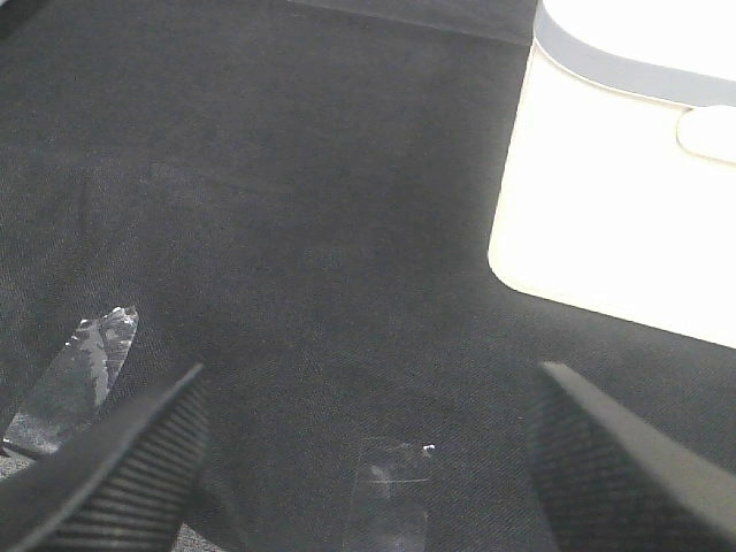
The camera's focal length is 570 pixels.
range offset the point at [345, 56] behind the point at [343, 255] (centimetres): 17.9
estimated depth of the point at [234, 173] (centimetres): 51.0
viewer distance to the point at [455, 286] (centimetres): 44.8
